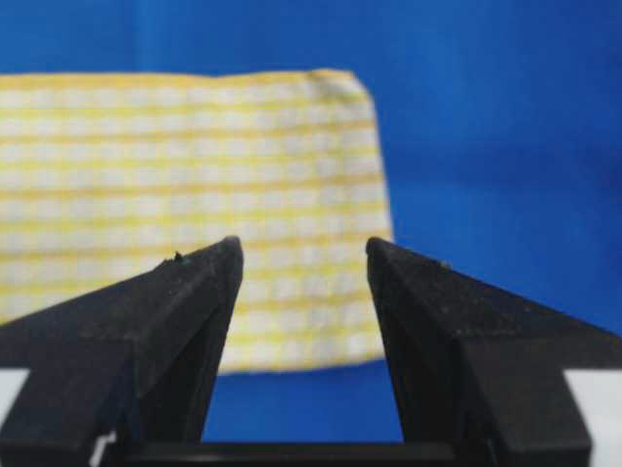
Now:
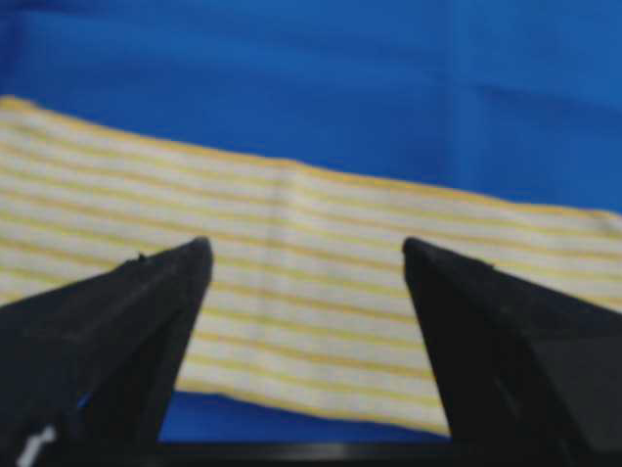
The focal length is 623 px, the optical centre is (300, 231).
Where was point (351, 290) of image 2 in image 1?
[44, 251]
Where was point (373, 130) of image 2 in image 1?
[59, 34]
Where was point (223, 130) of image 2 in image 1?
out of view
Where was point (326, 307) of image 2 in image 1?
[13, 279]
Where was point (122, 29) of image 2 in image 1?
out of view
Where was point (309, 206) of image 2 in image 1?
out of view
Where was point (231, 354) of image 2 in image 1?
out of view
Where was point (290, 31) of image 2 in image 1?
out of view
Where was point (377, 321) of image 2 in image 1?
[79, 283]
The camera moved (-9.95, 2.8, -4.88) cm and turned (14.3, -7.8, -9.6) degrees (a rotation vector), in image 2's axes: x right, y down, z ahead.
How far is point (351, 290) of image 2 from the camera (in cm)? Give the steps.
Same point in image 1: (44, 251)
Lens distortion: small
Without the rotation = (44, 251) rotated by (-14.3, 7.8, 9.6) degrees = (120, 370)
Shift in x = 120 - 351 = -231 px
Pixels from centre = 120 - 300 = -180 px
Depth = (focal length × move right - pixels from centre × move ahead) / shift = (623 × (-9.95) - (-180) × (-4.88)) / (-231) = (-6198.85 - 878.4) / (-231) = -7077.25 / (-231) = 30.6 cm
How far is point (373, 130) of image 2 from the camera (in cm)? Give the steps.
Same point in image 1: (59, 34)
Lens distortion: small
Without the rotation = (59, 34) rotated by (-14.3, 7.8, 9.6) degrees = (182, 172)
Shift in x = 182 - 373 = -191 px
Pixels from centre = 182 - 300 = -118 px
Depth = (focal length × move right - pixels from centre × move ahead) / shift = (623 × (-9.95) - (-118) × (-4.88)) / (-191) = (-6198.85 - 575.84) / (-191) = -6774.69 / (-191) = 35.5 cm
